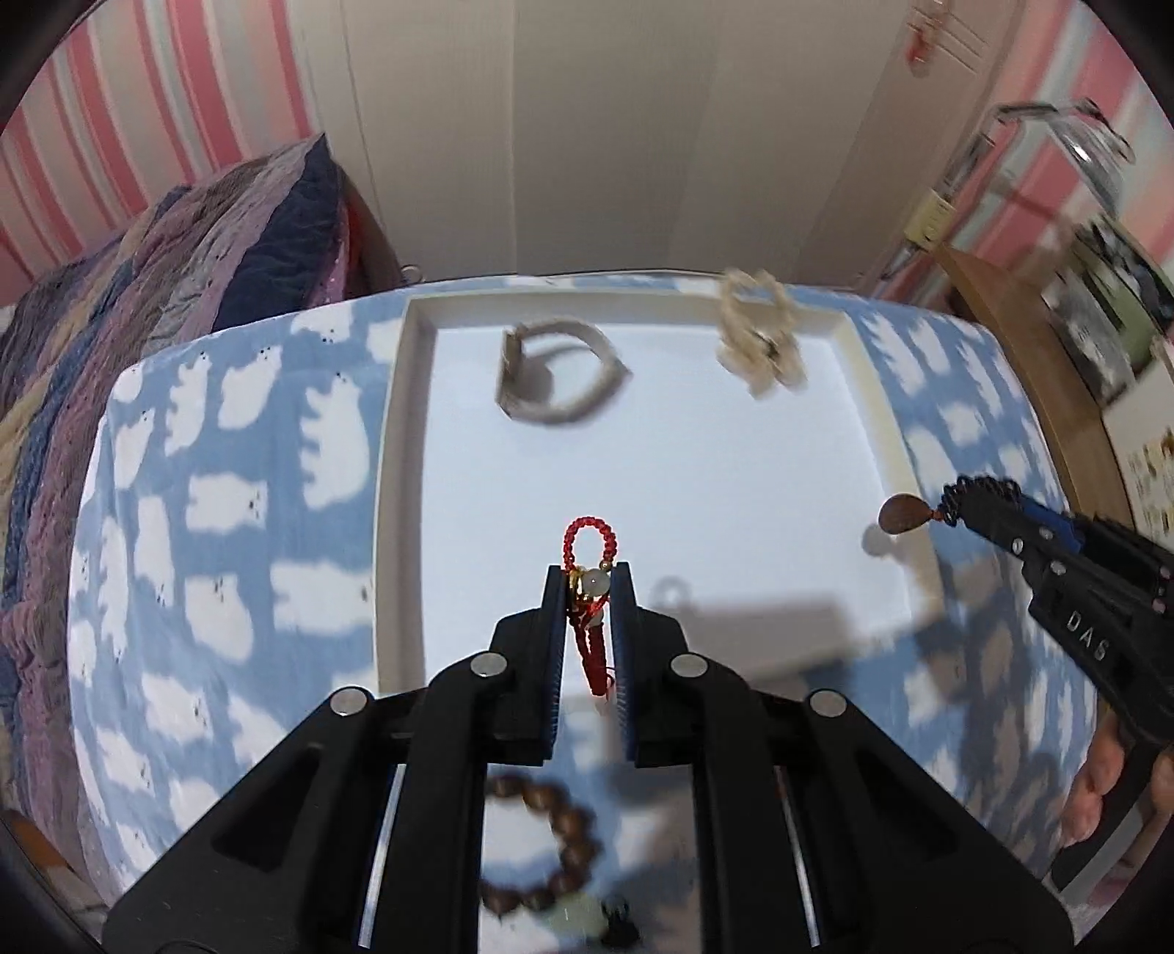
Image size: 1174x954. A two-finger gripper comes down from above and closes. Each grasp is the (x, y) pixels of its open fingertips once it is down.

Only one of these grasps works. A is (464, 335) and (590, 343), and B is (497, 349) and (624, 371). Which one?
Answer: B

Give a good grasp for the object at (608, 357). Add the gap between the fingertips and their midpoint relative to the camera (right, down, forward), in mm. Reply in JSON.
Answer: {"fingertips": [[486, 371], [629, 383]], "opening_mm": 88, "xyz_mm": [-18, -57, 273]}

